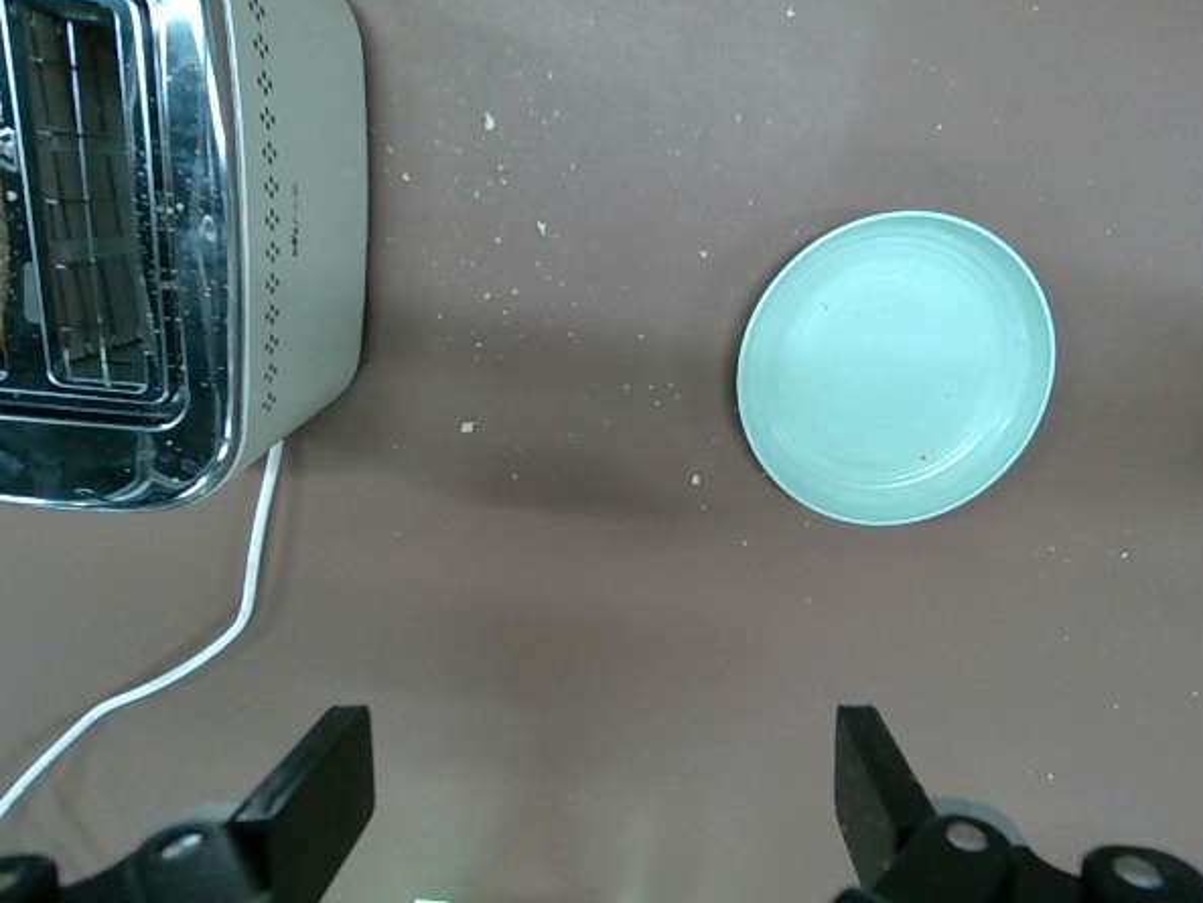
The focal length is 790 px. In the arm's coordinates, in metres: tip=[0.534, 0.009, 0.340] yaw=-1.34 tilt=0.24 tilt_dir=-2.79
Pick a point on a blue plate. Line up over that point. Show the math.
Blue plate: at (899, 345)
Where the gripper would land: (622, 347)
Offset right in the image ~ 0.175 m
Offset up in the image ~ -0.003 m
Image right, in the arm's axes = (cos(yaw), sin(yaw)) = (cos(-1.34), sin(-1.34)) = (0.229, -0.973)
Image up, in the arm's axes = (-sin(yaw), cos(yaw)) = (0.973, 0.229)
Move = offset right * image right + offset up * image up = 0.175 * (0.229, -0.973) + (-0.003) * (0.973, 0.229) = (0.037, -0.171) m
New position = tip + move = (0.534, 0.009) + (0.037, -0.171) = (0.571, -0.162) m
Length of the move = sqrt(0.037**2 + (-0.171)**2) = 0.175 m
Lined up to begin with (within 0.02 m)? 0.175 >= 0.02, so no
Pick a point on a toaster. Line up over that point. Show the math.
Toaster: at (183, 76)
Where the gripper would land: (622, 347)
Offset right in the image ~ -0.146 m
Offset up in the image ~ 0.142 m
Image right, in the arm's axes = (cos(yaw), sin(yaw)) = (cos(-1.34), sin(-1.34)) = (0.229, -0.973)
Image up, in the arm's axes = (-sin(yaw), cos(yaw)) = (0.973, 0.229)
Move = offset right * image right + offset up * image up = -0.146 * (0.229, -0.973) + 0.142 * (0.973, 0.229) = (0.105, 0.175) m
New position = tip + move = (0.534, 0.009) + (0.105, 0.175) = (0.639, 0.184) m
Length of the move = sqrt(0.105**2 + 0.175**2) = 0.204 m
Lined up to begin with (within 0.02 m)? 0.204 >= 0.02, so no
